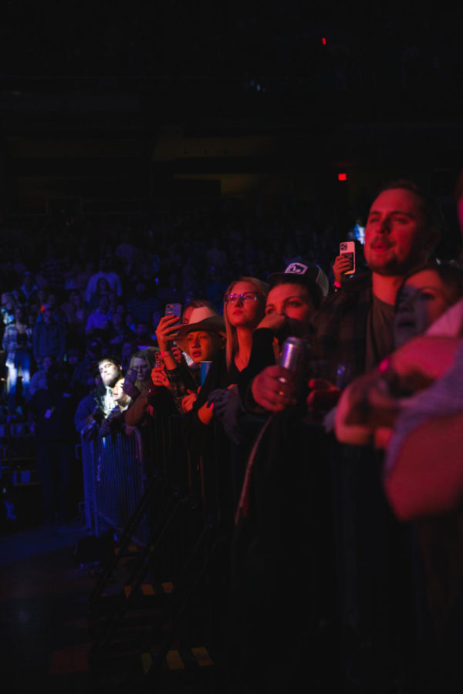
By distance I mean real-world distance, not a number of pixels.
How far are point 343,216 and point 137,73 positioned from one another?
272 inches

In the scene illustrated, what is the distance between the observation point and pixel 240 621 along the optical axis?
2061 millimetres

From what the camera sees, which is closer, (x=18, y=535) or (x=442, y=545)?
(x=442, y=545)

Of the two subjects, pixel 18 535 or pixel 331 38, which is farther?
pixel 331 38

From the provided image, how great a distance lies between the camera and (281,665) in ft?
6.59

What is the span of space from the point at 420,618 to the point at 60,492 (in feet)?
29.3

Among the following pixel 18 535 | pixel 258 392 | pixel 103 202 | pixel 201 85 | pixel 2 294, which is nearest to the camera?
pixel 258 392

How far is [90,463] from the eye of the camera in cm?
800

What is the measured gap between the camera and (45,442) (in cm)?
992

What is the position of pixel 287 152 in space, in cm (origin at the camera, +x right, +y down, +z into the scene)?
(175, -609, 2309)

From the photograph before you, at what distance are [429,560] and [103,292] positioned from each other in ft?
35.7

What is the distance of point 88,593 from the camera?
5.82 m

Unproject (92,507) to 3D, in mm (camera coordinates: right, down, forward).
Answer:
(-1551, 1783, 8227)

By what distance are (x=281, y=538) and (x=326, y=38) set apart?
2186 cm

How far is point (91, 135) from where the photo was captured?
21469 millimetres

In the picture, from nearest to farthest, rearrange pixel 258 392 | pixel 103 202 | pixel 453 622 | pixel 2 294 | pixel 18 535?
pixel 453 622 < pixel 258 392 < pixel 18 535 < pixel 2 294 < pixel 103 202

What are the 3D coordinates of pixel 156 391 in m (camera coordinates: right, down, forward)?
(-0.49, 0.29, 4.80)

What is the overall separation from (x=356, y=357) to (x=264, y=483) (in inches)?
18.2

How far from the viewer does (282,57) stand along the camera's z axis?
806 inches

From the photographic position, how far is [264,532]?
2.07 metres

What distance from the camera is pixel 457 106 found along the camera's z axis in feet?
67.7

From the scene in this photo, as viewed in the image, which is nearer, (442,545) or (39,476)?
(442,545)

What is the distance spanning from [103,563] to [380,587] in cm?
512
